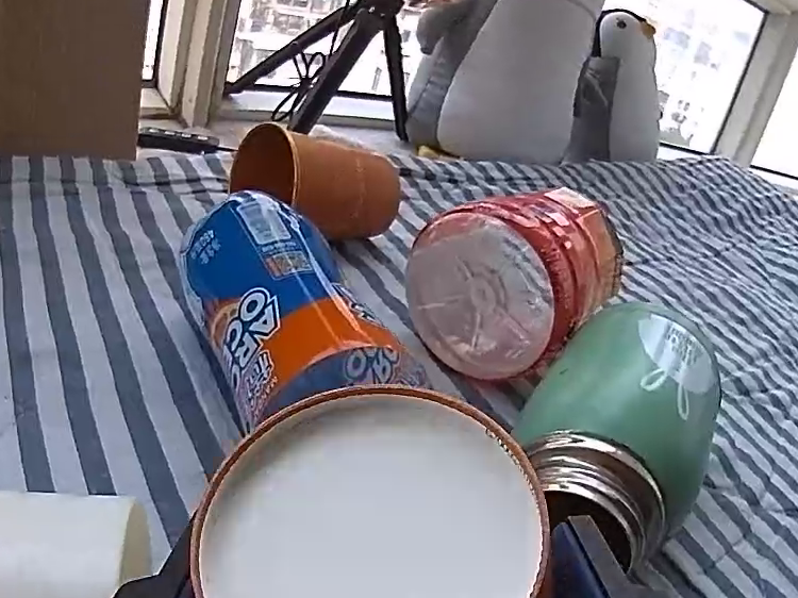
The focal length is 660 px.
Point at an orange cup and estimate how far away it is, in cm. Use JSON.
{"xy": [341, 186], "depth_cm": 34.9}
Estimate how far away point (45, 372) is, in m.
0.238
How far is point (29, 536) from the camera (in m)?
0.108
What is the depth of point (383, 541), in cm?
8.9
